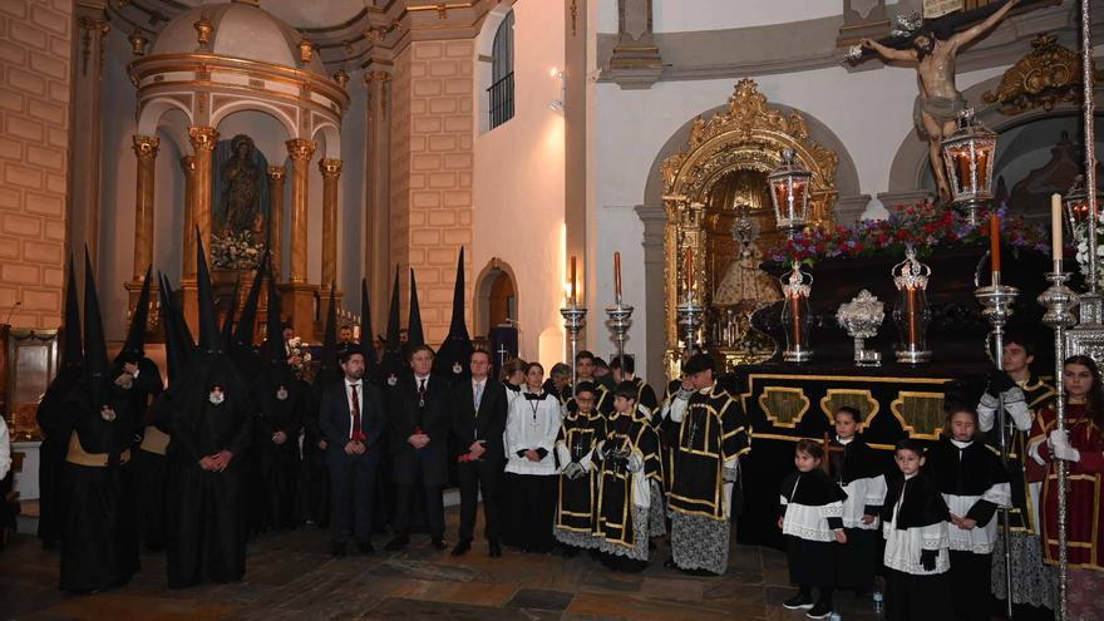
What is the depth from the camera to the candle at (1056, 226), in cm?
460.2
